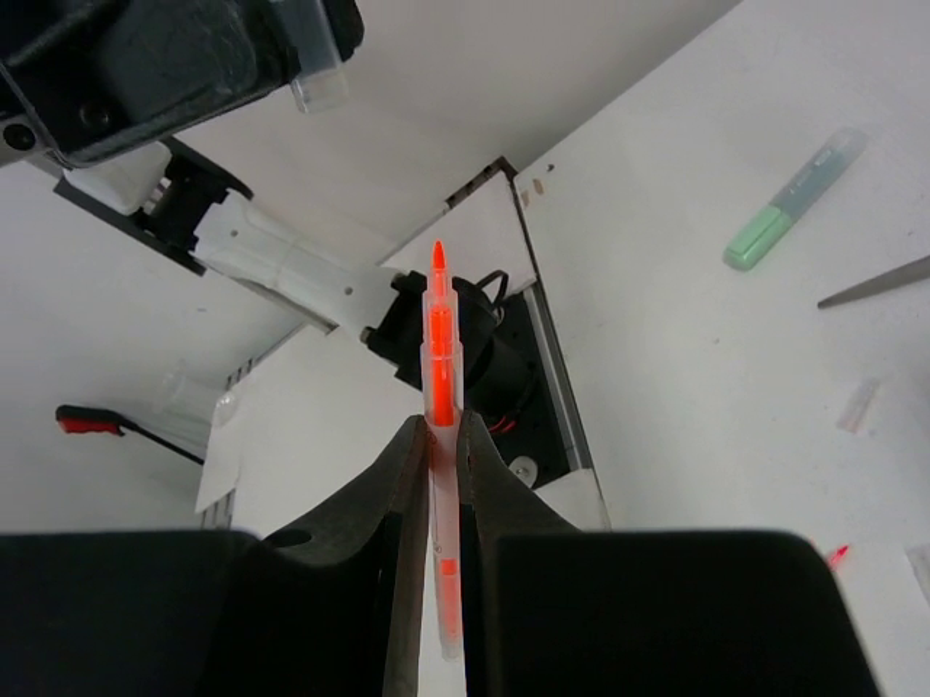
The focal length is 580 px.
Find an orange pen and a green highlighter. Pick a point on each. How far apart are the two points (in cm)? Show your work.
Orange pen: at (439, 341), depth ≈ 13.2 cm
Green highlighter: at (797, 199), depth ≈ 39.5 cm
Offset in the image plane ≈ 25.7 cm
Depth offset = 39.5 − 13.2 = 26.3 cm
Straight-line distance = √(offset in the image plane² + depth offset²) = √(25.7² + 26.3²) = 36.8 cm
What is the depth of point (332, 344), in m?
0.777
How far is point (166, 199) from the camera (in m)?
0.461
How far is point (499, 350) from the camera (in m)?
0.453
